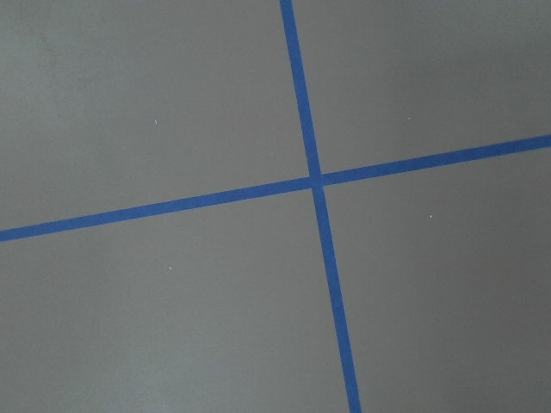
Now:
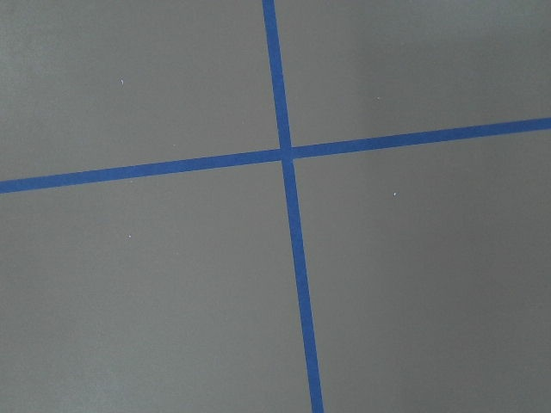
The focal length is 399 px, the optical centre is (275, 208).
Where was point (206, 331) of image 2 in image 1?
[246, 357]
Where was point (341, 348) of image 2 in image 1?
[381, 374]
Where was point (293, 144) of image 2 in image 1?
[322, 172]
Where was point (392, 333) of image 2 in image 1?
[433, 358]
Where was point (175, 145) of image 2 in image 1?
[208, 179]
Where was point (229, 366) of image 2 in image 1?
[270, 391]
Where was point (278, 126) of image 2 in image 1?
[307, 154]
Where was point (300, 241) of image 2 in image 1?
[335, 267]
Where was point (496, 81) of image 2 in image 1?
[537, 91]
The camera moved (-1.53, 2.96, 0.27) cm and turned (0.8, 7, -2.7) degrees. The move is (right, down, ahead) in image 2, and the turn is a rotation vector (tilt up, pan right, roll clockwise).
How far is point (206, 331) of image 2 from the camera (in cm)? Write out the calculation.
Match in image 1: (246, 357)
Lens distortion: small
With the camera's turn undone = (246, 357) rotated by (-0.8, -7, 2.7) degrees = (189, 363)
Disparity in y = 363 - 331 = 32 px
Pixels from centre = 363 - 208 = 155 px
Depth = (focal length * move down - pixels from centre * move ahead) / disparity = (399 * 2.96 - 155 * 0.27) / 32 = (1181.04 - 41.85) / 32 = 1139.19 / 32 = 35.6 cm
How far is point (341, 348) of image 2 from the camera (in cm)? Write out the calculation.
Match in image 1: (381, 374)
Lens distortion: small
With the camera's turn undone = (381, 374) rotated by (-0.8, -7, 2.7) degrees = (323, 380)
Disparity in y = 380 - 348 = 32 px
Pixels from centre = 380 - 208 = 172 px
Depth = (focal length * move down - pixels from centre * move ahead) / disparity = (399 * 2.96 - 172 * 0.27) / 32 = (1181.04 - 46.44) / 32 = 1134.6 / 32 = 35.5 cm
